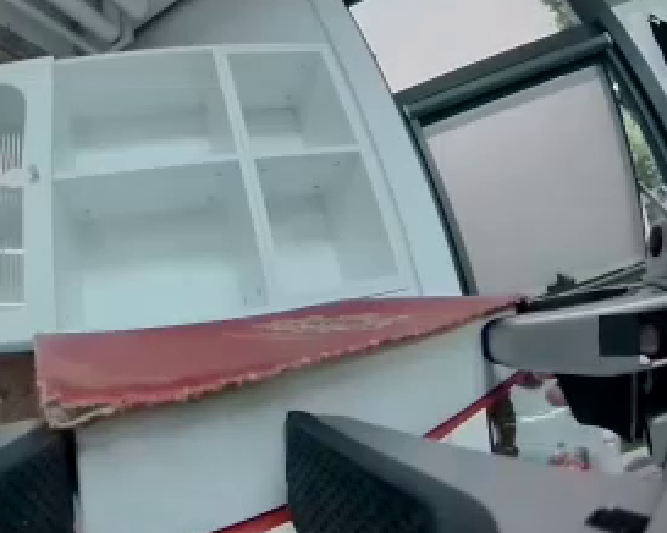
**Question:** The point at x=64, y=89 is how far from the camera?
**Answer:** approx. 0.685 m

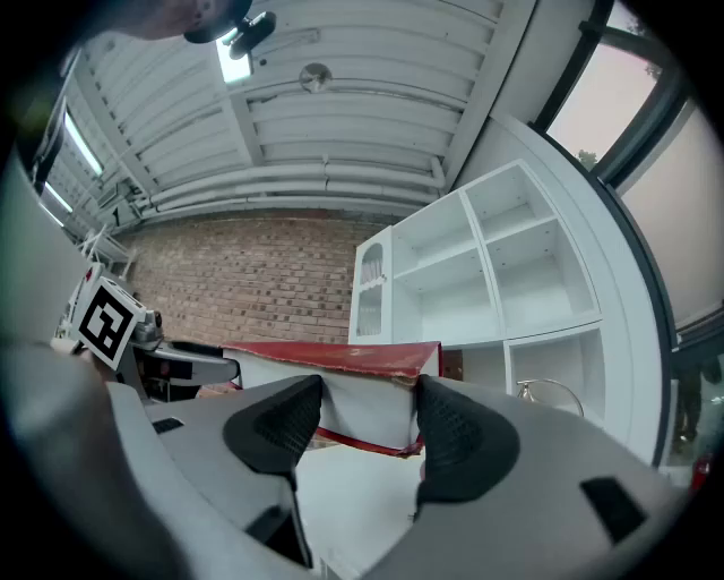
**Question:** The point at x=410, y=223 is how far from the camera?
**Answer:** approx. 0.887 m

